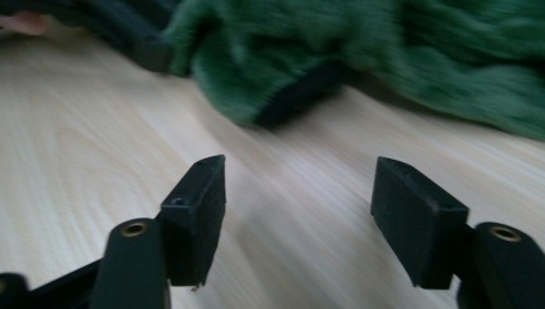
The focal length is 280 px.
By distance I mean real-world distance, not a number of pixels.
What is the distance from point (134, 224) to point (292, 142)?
0.085 m

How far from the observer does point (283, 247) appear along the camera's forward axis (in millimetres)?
111

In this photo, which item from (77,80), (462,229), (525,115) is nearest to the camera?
(462,229)

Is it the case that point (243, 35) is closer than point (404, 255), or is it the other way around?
point (404, 255)

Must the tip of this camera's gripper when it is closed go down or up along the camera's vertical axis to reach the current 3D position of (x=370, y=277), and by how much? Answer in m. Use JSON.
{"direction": "down", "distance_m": 0.037}

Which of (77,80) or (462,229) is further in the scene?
(77,80)

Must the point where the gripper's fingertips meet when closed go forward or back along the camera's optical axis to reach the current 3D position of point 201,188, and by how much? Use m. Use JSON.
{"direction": "back", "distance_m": 0.042}

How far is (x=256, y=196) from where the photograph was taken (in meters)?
0.123

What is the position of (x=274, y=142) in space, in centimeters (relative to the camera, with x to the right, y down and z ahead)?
(0.1, -0.6, 13.5)

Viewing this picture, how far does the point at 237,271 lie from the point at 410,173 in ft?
0.239

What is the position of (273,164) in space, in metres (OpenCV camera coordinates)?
(0.001, 0.004, 0.130)

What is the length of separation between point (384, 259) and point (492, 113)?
0.273 ft

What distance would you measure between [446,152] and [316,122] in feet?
0.192

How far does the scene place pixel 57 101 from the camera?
0.550 ft

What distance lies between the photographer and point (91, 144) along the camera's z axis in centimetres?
14.8

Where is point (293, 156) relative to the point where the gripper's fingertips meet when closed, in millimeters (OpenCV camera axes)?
(1, -8, 18)

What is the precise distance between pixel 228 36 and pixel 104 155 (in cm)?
8.8

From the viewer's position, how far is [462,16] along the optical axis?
132 mm

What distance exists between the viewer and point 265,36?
0.449 feet

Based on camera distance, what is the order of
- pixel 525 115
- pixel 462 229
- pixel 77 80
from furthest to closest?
pixel 77 80 → pixel 525 115 → pixel 462 229

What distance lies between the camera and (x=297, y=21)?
0.127m

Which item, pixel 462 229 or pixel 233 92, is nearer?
pixel 462 229

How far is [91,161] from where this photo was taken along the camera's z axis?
143 millimetres

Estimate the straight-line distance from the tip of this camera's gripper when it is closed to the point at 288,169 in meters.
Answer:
0.015

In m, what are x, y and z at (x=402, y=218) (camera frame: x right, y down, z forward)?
(0.037, 0.017, 0.077)

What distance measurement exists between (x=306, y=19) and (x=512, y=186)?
4.33 inches

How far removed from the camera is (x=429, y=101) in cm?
12.9
